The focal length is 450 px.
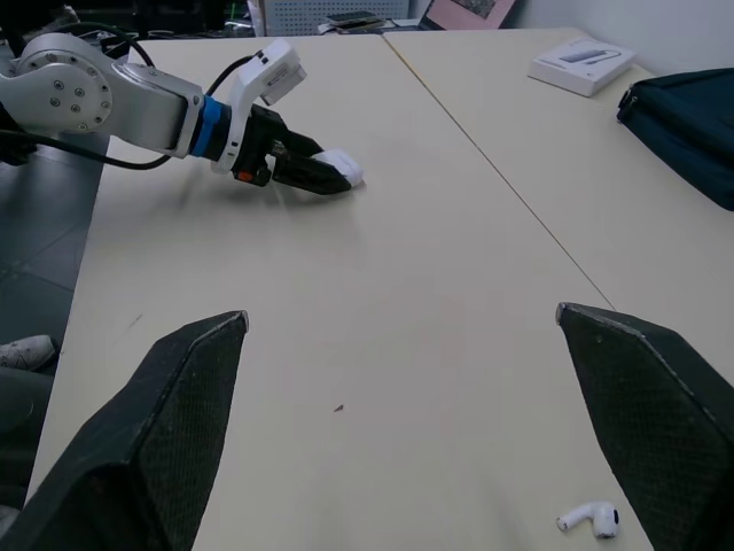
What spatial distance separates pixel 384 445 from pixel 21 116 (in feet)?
1.06

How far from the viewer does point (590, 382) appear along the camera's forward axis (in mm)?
91

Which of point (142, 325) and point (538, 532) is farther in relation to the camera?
point (142, 325)

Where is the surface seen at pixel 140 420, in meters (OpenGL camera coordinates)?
(-0.031, -0.020, -0.060)

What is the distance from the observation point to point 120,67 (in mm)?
321

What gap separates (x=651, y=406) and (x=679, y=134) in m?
0.55

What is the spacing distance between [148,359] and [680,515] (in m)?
0.09

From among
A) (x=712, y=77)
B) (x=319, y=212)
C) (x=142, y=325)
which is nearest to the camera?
(x=142, y=325)

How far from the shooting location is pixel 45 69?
289 mm

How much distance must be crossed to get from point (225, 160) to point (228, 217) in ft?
0.16

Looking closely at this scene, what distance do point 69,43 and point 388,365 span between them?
12.01 inches

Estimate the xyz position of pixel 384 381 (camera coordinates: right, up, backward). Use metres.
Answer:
(0.010, -0.067, -0.285)

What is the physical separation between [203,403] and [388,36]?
74.9 centimetres

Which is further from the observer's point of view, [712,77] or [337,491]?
[712,77]

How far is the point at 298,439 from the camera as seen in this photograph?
25.5 centimetres

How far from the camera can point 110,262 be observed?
1.127 ft

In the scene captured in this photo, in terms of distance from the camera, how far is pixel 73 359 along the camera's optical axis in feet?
0.93

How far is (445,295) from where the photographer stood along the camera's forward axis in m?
0.34

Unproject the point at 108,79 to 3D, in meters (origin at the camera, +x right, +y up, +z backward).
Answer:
(-0.183, 0.139, -0.311)

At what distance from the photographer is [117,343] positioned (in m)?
0.29

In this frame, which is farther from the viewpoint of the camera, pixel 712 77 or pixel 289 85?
pixel 712 77

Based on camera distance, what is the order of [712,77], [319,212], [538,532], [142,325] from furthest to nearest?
[712,77] → [319,212] → [142,325] → [538,532]

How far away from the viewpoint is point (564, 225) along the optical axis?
1.358 ft
